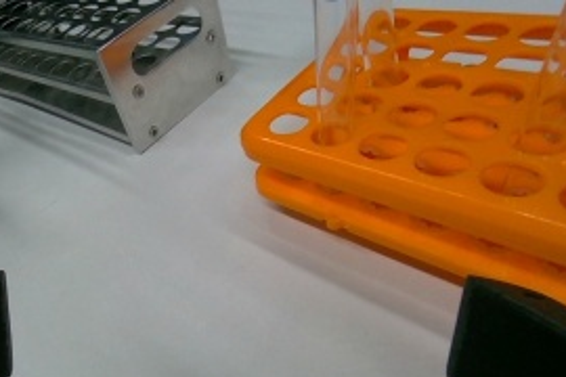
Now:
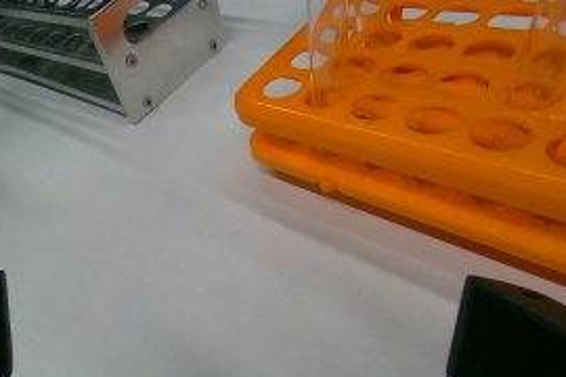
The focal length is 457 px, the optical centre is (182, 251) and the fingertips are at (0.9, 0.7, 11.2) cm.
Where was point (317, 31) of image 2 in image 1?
[325, 68]
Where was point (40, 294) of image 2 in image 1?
[38, 323]
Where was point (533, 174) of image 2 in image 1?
[543, 221]
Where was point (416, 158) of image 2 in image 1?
[423, 199]
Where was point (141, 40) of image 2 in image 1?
[149, 72]
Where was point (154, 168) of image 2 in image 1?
[157, 199]
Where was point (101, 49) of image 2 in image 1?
[108, 80]
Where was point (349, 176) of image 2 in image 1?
[355, 215]
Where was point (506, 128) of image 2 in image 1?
[516, 172]
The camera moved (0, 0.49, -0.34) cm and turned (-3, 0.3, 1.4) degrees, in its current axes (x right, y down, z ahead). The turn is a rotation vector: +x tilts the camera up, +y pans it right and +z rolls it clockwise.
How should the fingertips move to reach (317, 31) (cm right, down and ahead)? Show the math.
Same point in image 1: (325, 68)
Lens distortion: small
With the camera's turn undone = (325, 68) rotated by (3, -0.3, -1.4) degrees = (321, 36)
Disparity in y = 36 - 31 = 5 px, too small to triangulate
Estimated depth: about 17.9 cm
Right of the camera = (x - centre x) * depth / focal length = (317 - 182) * 17.9 / 457 = 5.3 cm
Down from the camera = (y - centre y) * depth / focal length = (31 - 251) * 17.9 / 457 = -8.6 cm
From the fingertips = (right, down, depth) - fingertips = (5.3, -8.6, 17.9) - (0.9, 0.7, 11.2) = (4.4, -9.3, 6.7) cm
Between the fingers? no
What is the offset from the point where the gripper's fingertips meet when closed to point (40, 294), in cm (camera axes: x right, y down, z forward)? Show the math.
Same point in image 1: (38, 323)
Lens distortion: small
With the camera's turn undone = (38, 323) rotated by (3, -0.3, -1.4) degrees = (38, 302)
Disparity in y = 302 - 294 = 8 px, too small to triangulate
Estimated depth: about 24.1 cm
Right of the camera = (x - centre x) * depth / focal length = (40 - 182) * 24.1 / 457 = -7.5 cm
Down from the camera = (y - centre y) * depth / focal length = (294 - 251) * 24.1 / 457 = 2.3 cm
From the fingertips = (right, down, depth) - fingertips = (-7.5, 2.3, 24.1) - (0.9, 0.7, 11.2) = (-8.4, 1.6, 12.9) cm
Between the fingers? no
